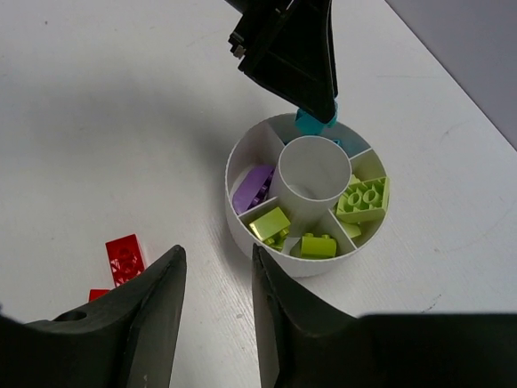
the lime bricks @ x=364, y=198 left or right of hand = right
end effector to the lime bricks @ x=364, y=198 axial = 12.7 cm
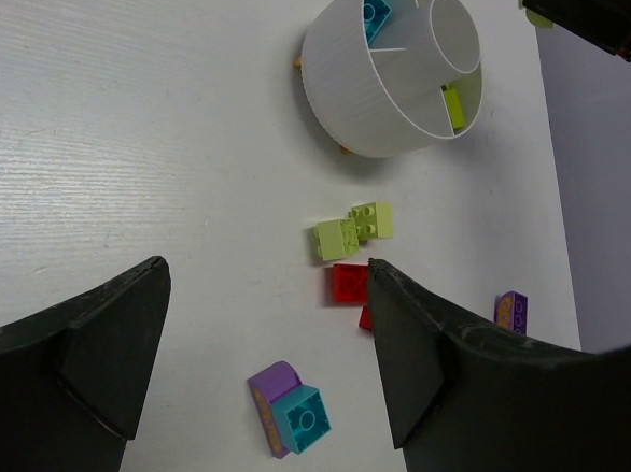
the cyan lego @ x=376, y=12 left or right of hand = right
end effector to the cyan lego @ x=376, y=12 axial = 26.6 cm
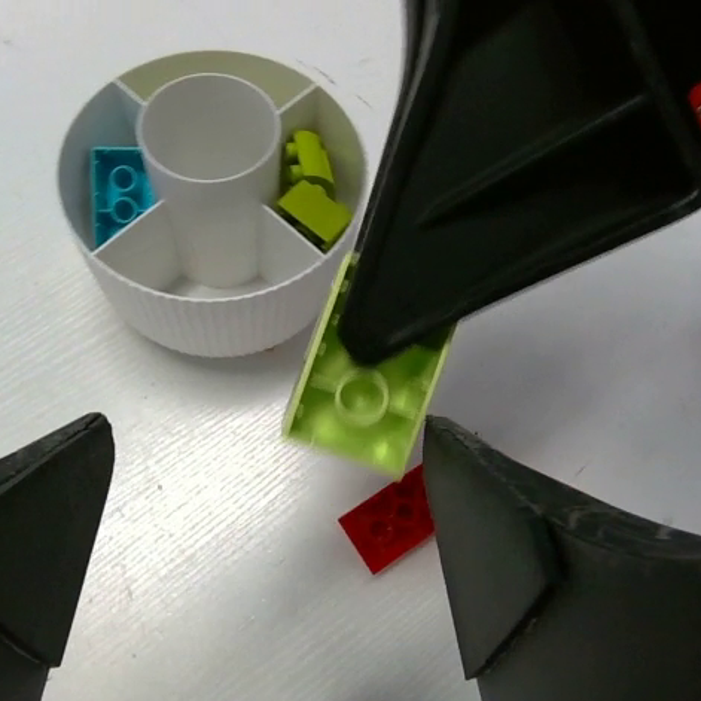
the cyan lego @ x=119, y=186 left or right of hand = left
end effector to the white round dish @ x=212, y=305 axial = 9.9 cm
